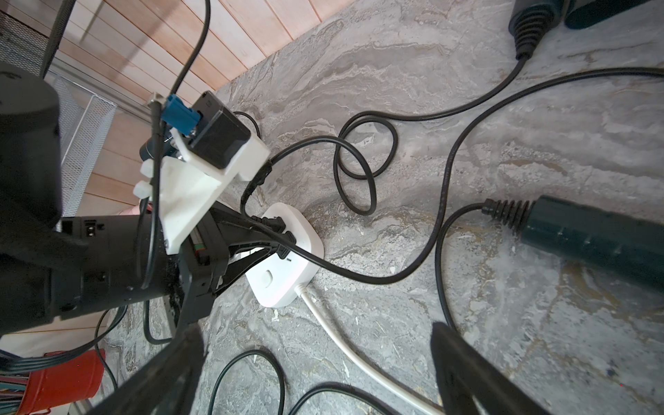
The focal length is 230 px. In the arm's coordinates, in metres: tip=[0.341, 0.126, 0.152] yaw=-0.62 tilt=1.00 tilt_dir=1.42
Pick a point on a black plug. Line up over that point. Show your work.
Black plug: at (536, 15)
Going straight down, the gripper lands at: (413, 321)
Gap right in the picture: about 0.134 m
Gap up in the picture: about 0.213 m
Picture right, in the arm's axes = (cos(yaw), sin(yaw)) = (cos(-0.62), sin(-0.62)) = (0.814, -0.581)
Picture up, in the arm's axes = (-sin(yaw), cos(yaw)) = (0.581, 0.814)
Move = gap right * picture right + gap up * picture up = 0.134 * (0.814, -0.581) + 0.213 * (0.581, 0.814) = (0.233, 0.096) m
Goal = tip + move = (0.341, 0.126) + (0.233, 0.096) = (0.574, 0.222) m
Length of the move = sqrt(0.233^2 + 0.096^2) = 0.252 m
Lined up to begin with (within 0.02 m)? 0.252 >= 0.02, so no
